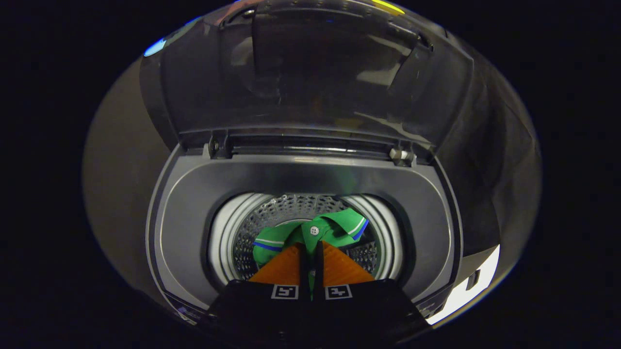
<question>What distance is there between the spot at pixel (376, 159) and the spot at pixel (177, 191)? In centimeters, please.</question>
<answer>24.0 cm</answer>
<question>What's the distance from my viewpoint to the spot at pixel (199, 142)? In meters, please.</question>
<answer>0.161 m</answer>
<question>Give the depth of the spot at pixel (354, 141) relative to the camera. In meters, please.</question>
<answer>0.182 m</answer>
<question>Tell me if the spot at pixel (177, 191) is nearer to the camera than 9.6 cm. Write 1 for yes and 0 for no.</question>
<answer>0</answer>
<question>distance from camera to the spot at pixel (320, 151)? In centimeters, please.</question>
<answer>17.7 cm</answer>
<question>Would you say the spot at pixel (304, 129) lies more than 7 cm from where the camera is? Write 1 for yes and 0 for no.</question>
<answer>1</answer>
